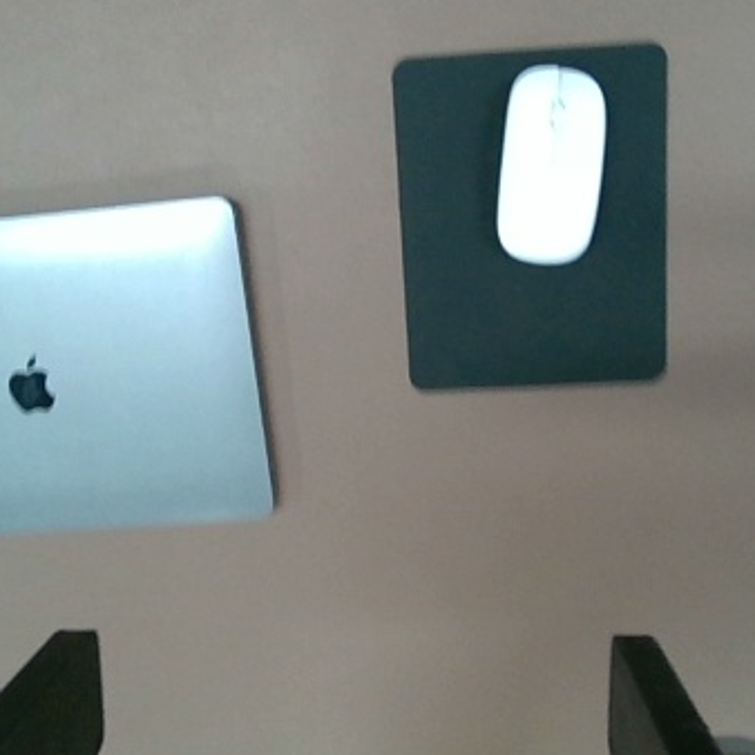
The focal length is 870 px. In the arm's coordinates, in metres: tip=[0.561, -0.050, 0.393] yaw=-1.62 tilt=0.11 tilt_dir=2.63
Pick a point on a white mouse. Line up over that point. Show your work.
White mouse: at (552, 146)
Going straight down, the gripper lands at: (423, 332)
Gap right in the image ≈ 0.078 m
Gap up in the image ≈ 0.113 m
Image right, in the arm's axes = (cos(yaw), sin(yaw)) = (cos(-1.62), sin(-1.62)) = (-0.049, -0.999)
Image up, in the arm's axes = (-sin(yaw), cos(yaw)) = (0.999, -0.049)
Move = gap right × image right + gap up × image up = 0.078 × (-0.049, -0.999) + 0.113 × (0.999, -0.049) = (0.109, -0.083) m
Target = tip + move = (0.561, -0.050) + (0.109, -0.083) = (0.670, -0.133) m
Length of the move = √(0.109² + (-0.083)²) = 0.137 m
Lined up already (within 0.02 m)? 0.137 ≥ 0.02, so no
